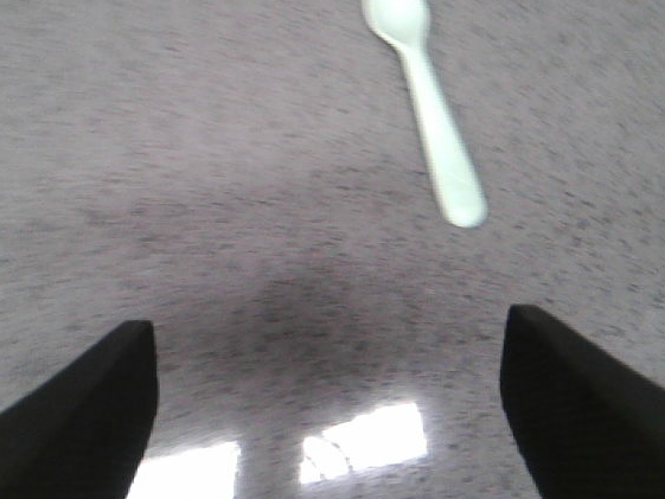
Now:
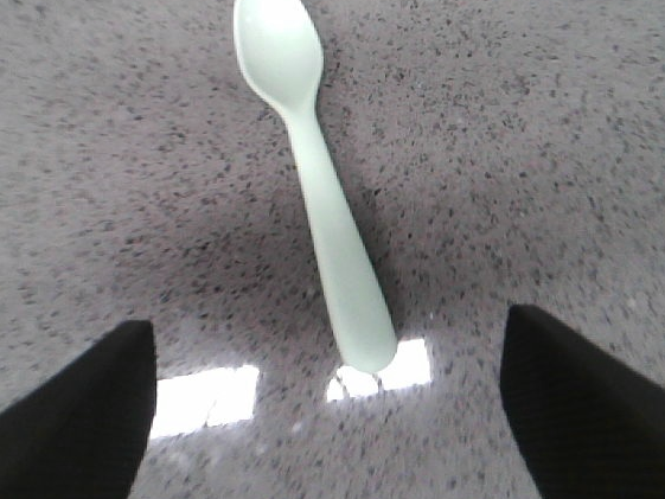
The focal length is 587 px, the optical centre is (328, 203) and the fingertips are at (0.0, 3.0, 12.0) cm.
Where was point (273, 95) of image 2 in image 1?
[391, 35]
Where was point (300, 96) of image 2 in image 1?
[412, 36]
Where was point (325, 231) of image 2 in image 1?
[436, 127]
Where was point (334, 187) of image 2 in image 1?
[441, 95]
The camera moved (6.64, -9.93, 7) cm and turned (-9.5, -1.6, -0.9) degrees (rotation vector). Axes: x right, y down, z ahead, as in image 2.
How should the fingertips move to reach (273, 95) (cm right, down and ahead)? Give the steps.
Same point in image 1: (391, 35)
Lens distortion: small
With the camera's turn undone = (391, 35) rotated by (9.5, 1.6, 0.9) degrees = (416, -76)
Shift in y = -76 - 95 = -171 px
Pixels from centre = -76 - 203 = -279 px
Depth = (focal length * move down - pixels from centre * move ahead) / shift = (587 * (-9.93) - (-279) * 7) / (-171) = (-5828.91 - (-1953)) / (-171) = -3875.91 / (-171) = 22.7 cm
Right of the camera = (x - centre x) * depth / focal length = (273 - 328) * 22.7 / 587 = -2.1 cm
Down from the camera = (y - centre y) * depth / focal length = (95 - 203) * 22.7 / 587 = -4.2 cm
Offset = (right, down, depth) - fingertips = (-2.1, -4.2, 22.7) - (0.0, 3.0, 12.0) = (-2.1, -7.2, 10.7) cm
Between the fingers? no
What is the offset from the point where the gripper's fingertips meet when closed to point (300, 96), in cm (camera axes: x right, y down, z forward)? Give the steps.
Same point in image 1: (412, 36)
Lens distortion: small
With the camera's turn undone = (412, 36) rotated by (9.5, 1.6, 0.9) degrees = (438, -75)
Shift in y = -75 - 96 = -171 px
Pixels from centre = -75 - 203 = -278 px
Depth = (focal length * move down - pixels from centre * move ahead) / shift = (587 * (-9.93) - (-278) * 7) / (-171) = (-5828.91 - (-1946)) / (-171) = -3882.91 / (-171) = 22.7 cm
Right of the camera = (x - centre x) * depth / focal length = (300 - 328) * 22.7 / 587 = -1.1 cm
Down from the camera = (y - centre y) * depth / focal length = (96 - 203) * 22.7 / 587 = -4.1 cm
Offset = (right, down, depth) - fingertips = (-1.1, -4.1, 22.7) - (0.0, 3.0, 12.0) = (-1.1, -7.1, 10.7) cm
Between the fingers? no
